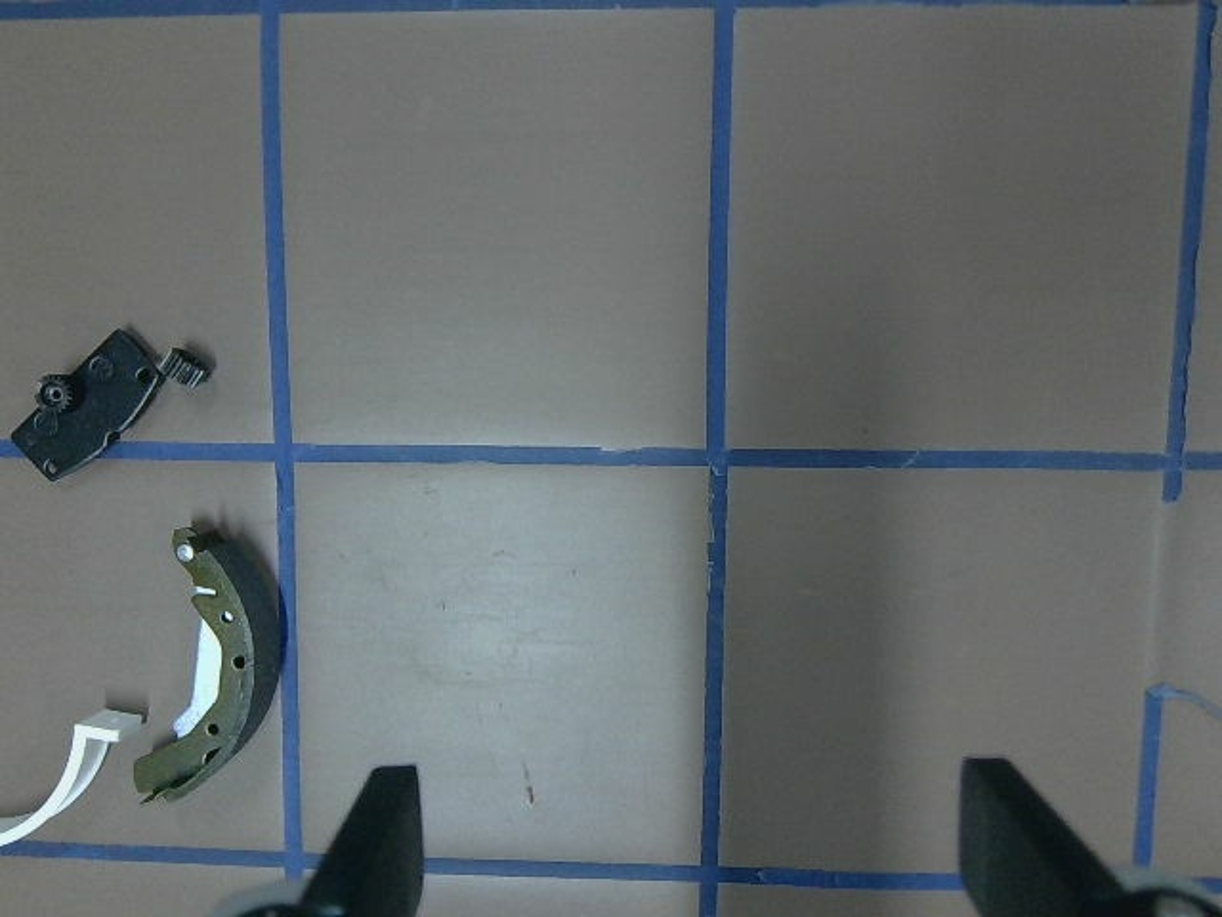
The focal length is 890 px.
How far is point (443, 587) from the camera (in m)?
0.495
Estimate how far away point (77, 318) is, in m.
0.481
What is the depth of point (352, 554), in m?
0.494
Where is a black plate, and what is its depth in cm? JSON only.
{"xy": [86, 400], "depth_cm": 47.5}
